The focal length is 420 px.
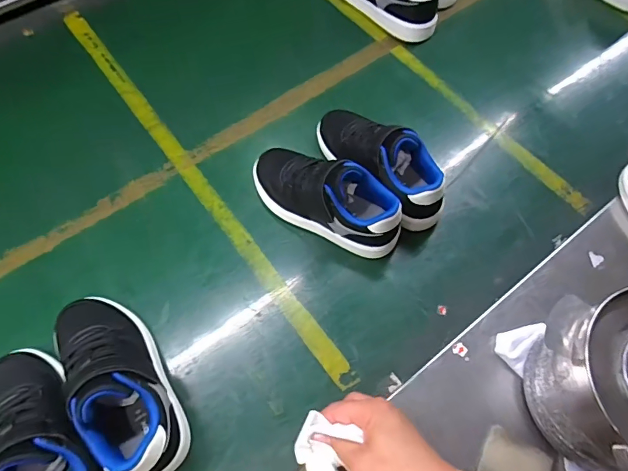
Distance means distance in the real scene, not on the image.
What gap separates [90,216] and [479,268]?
1.538 ft

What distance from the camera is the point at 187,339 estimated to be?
46.2cm

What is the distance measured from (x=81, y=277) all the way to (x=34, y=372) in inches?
4.44

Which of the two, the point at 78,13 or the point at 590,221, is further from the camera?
the point at 78,13

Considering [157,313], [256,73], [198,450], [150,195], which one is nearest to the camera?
[198,450]

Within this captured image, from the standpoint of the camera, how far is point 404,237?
0.51 metres

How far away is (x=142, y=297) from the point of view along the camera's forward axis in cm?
48.5

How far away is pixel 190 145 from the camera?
22.17 inches

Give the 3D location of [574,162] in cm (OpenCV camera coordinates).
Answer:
(35.0, -9.8, 56.0)

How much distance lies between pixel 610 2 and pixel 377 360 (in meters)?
0.67

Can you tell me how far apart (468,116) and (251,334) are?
1.341ft

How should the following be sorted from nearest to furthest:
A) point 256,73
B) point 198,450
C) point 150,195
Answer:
point 198,450 → point 150,195 → point 256,73

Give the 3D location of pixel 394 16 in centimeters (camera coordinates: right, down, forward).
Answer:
(11.8, -32.1, 61.5)

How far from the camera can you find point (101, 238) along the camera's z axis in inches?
19.95

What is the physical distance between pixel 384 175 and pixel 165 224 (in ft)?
0.88

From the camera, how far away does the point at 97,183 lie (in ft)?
2.07

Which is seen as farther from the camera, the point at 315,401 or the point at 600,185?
the point at 600,185

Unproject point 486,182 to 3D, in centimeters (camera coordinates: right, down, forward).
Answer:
(22.0, -6.7, 53.3)

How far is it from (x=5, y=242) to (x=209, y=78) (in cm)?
35.0

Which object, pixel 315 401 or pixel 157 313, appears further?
pixel 157 313

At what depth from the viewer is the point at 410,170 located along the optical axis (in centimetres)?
52.0

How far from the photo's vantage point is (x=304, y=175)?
1.544 ft

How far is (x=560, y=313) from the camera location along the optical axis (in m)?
0.34
